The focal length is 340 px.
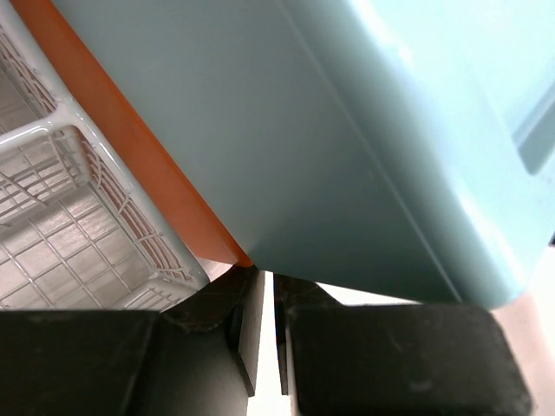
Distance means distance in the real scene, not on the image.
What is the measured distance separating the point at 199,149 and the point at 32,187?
103 mm

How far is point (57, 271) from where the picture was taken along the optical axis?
140 mm

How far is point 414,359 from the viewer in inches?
1.21

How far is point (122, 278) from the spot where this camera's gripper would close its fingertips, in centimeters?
6.6

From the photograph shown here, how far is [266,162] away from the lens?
6.2 centimetres

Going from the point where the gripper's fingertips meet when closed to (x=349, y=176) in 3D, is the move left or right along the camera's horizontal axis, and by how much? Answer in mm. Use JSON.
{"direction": "right", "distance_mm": 16}

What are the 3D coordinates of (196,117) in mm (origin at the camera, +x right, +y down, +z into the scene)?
(-17, -19, 68)

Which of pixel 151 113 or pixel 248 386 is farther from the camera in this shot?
pixel 248 386

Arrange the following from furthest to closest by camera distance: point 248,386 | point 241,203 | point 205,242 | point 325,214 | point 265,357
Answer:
point 265,357
point 205,242
point 248,386
point 241,203
point 325,214

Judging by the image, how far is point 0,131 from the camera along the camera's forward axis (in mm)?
134

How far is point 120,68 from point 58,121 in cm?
2.0

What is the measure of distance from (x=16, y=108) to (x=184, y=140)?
0.344ft

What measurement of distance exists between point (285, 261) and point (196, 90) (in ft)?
0.155

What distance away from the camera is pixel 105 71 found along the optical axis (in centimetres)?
8.9

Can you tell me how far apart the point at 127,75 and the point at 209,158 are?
29 mm

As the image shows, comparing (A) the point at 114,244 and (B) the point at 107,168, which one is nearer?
(B) the point at 107,168

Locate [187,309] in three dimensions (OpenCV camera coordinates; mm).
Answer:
(-21, 22, 77)

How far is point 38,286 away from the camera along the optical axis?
0.137 metres

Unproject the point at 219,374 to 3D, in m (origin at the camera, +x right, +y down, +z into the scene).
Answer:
(-0.011, 0.029, 0.061)

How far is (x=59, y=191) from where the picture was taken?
142mm

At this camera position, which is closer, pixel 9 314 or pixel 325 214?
pixel 9 314

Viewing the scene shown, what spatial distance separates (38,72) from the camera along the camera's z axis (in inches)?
3.00

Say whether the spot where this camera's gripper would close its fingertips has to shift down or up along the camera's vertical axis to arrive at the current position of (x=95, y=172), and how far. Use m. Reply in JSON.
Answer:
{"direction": "up", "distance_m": 0.032}

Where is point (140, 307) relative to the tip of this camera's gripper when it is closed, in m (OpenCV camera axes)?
(-0.058, 0.027, 0.005)

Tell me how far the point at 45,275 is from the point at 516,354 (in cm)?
34.5

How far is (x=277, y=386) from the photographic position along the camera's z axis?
18.3cm

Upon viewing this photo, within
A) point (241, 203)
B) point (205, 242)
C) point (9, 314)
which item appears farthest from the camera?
point (205, 242)
